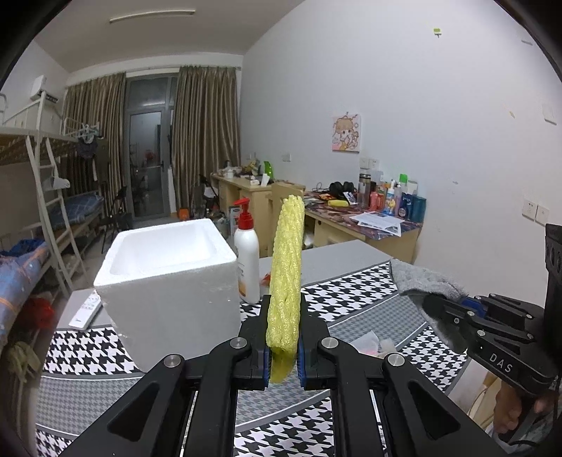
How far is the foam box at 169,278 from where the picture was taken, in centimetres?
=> 20.2 cm
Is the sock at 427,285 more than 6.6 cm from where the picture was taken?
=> Yes
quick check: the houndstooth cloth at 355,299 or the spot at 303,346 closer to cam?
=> The spot at 303,346
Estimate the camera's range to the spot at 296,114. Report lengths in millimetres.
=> 1964 mm
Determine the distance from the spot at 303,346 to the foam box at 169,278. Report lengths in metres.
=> 0.176 m
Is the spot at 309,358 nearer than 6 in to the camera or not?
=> Yes
